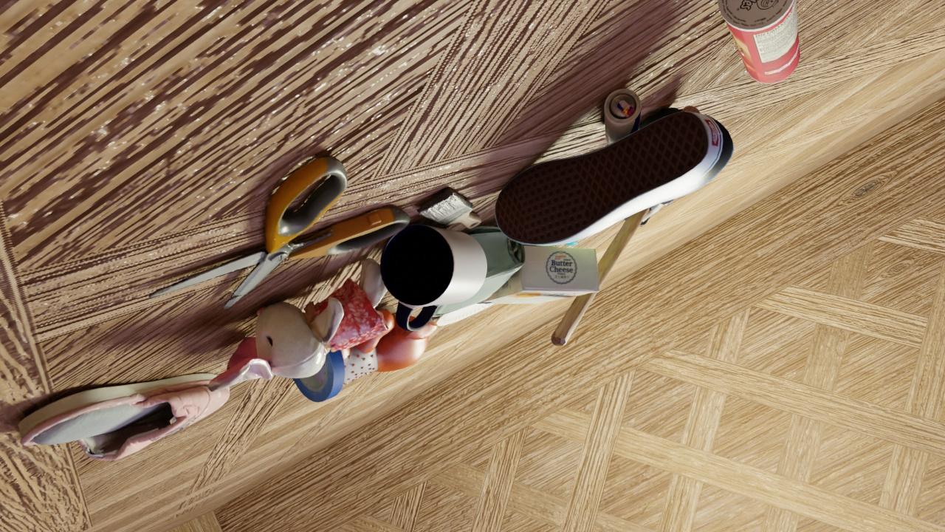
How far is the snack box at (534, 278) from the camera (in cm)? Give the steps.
Opposite edges: (499, 289), (599, 288)
Real size parallel to the image plane ≈ 13.7 cm
Size in pixels = sqrt((599 - 499)^2 + (289 - 288)^2) = 100 px
Focal length ≈ 680 px
Distance = focal length * real size / size in pixels = 680 * 13.7 / 100 = 93.2 cm
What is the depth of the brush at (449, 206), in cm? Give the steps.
Opposite edges: (426, 198), (480, 223)
Real size parallel to the image plane ≈ 6.0 cm
Size in pixels = sqrt((480 - 426)^2 + (223 - 198)^2) = 60 px
Distance = focal length * real size / size in pixels = 680 * 6.0 / 60 = 68.0 cm
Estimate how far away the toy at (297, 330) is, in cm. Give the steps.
Opposite edges: (209, 383), (381, 299)
Real size parallel to the image plane ≈ 19.0 cm
Size in pixels = sqrt((381 - 209)^2 + (383 - 299)^2) = 191 px
Distance = focal length * real size / size in pixels = 680 * 19.0 / 191 = 67.6 cm
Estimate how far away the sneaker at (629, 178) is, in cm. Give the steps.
Opposite edges: (497, 224), (731, 137)
Real size parallel to the image plane ≈ 24.3 cm
Size in pixels = sqrt((731 - 497)^2 + (224 - 137)^2) = 250 px
Distance = focal length * real size / size in pixels = 680 * 24.3 / 250 = 66.1 cm
